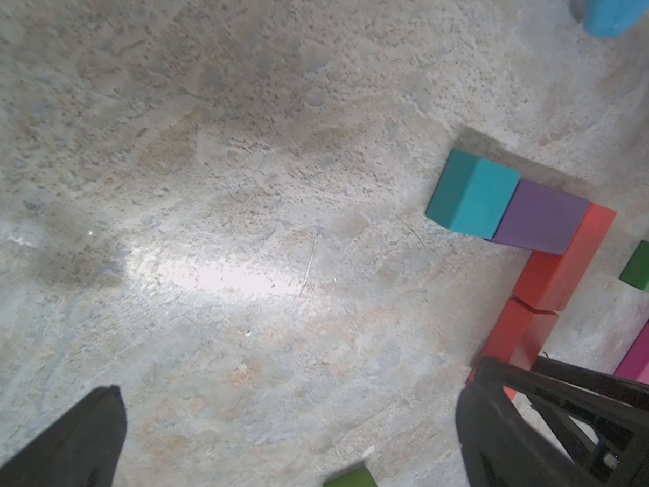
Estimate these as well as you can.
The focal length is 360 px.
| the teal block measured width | 1.2 in |
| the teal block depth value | 5.7 in |
